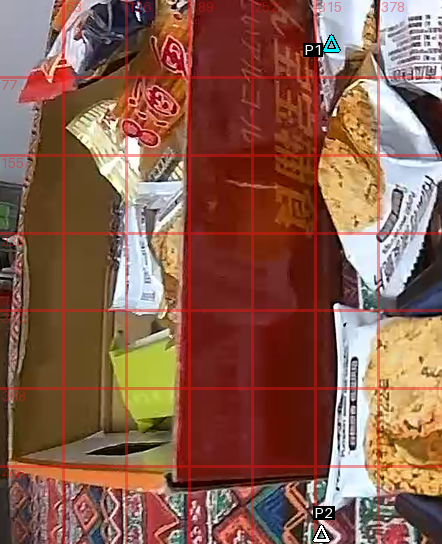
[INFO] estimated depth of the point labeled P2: 21.4 centimetres
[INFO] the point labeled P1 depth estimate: 19.7 centimetres
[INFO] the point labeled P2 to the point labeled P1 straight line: 17.8 centimetres
